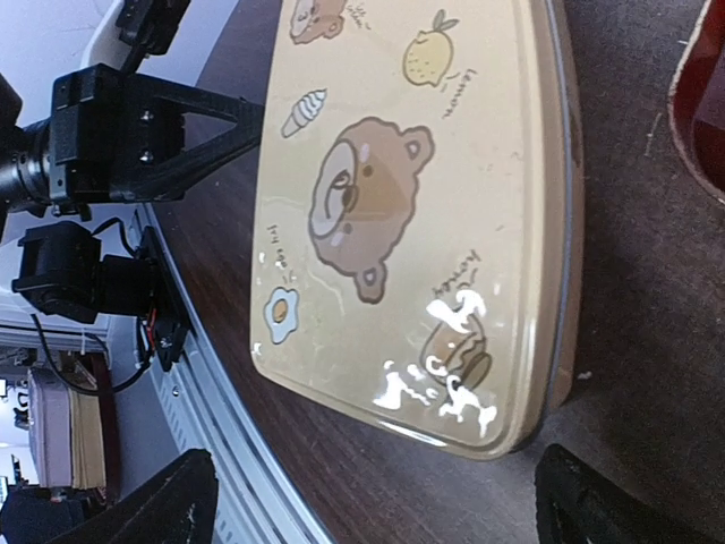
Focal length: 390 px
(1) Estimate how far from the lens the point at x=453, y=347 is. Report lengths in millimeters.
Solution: The distance between the lens and the point at x=453, y=347 is 89 mm.
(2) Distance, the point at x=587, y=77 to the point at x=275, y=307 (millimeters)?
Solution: The segment joining the point at x=587, y=77 and the point at x=275, y=307 has a length of 151 mm.
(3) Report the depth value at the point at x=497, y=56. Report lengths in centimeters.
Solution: The z-distance from the camera to the point at x=497, y=56 is 8.4 cm.
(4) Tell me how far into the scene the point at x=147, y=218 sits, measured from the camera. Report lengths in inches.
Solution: The point at x=147, y=218 is at a depth of 18.1 in.
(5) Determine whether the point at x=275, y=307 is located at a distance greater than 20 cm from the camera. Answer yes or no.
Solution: no
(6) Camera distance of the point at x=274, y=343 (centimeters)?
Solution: In camera coordinates, the point at x=274, y=343 has a depth of 13.9 cm.
